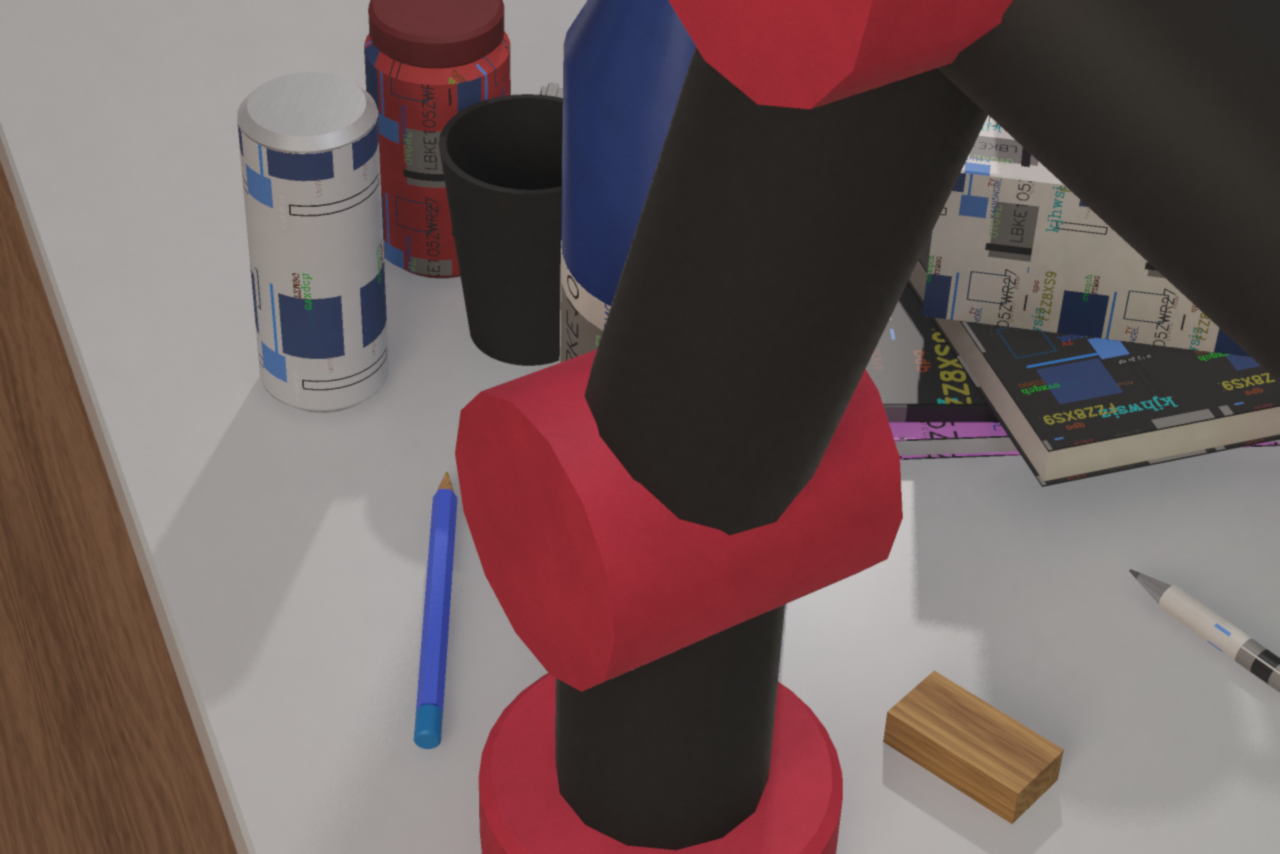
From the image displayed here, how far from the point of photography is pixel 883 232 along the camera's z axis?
0.587m

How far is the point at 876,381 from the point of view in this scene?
1004 mm

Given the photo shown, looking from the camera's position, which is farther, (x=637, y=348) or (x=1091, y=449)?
(x=1091, y=449)

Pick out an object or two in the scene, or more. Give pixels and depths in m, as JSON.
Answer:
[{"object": "block", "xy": [973, 746], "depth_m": 0.858}, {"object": "pencil", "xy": [436, 618], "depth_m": 0.908}]

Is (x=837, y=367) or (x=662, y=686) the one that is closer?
(x=837, y=367)

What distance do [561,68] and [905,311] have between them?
0.264 metres

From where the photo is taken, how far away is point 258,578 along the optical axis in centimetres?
93.5

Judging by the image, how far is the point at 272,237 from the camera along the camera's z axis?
0.953m

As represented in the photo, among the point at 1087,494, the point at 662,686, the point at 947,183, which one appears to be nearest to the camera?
the point at 947,183

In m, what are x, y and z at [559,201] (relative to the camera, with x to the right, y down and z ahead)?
(-0.032, -0.089, 0.974)

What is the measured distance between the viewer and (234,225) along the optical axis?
110.8 cm

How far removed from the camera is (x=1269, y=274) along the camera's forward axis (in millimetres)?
519

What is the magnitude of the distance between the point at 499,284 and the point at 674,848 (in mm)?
295

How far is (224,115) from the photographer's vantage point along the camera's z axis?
3.858 feet

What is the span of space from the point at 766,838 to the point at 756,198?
287mm

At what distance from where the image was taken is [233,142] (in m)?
1.159

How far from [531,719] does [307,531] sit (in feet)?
0.530

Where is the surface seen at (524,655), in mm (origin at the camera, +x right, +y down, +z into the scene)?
(-42, 84, 908)
